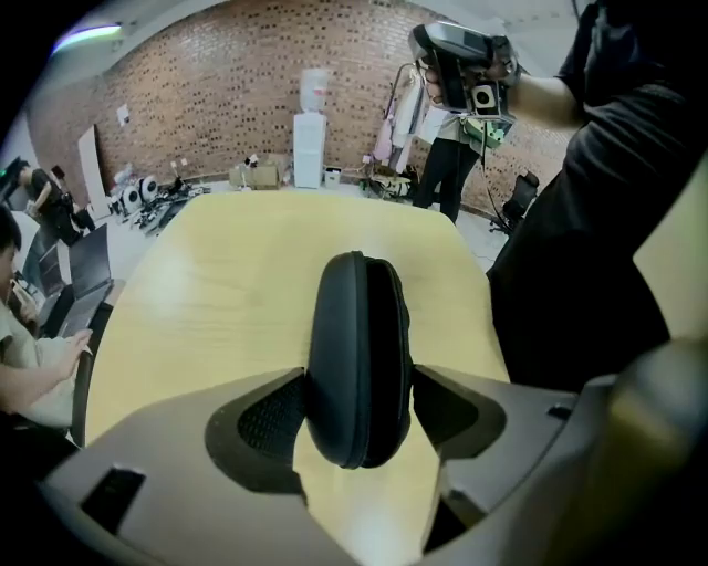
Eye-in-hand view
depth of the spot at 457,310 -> ~0.223 m.
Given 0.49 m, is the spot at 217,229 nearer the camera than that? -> Yes.
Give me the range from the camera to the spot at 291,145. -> ~1.596 m.
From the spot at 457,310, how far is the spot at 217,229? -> ~0.409 m.
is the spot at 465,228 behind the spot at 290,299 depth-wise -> Yes.
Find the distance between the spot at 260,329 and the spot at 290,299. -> ~0.049 m.
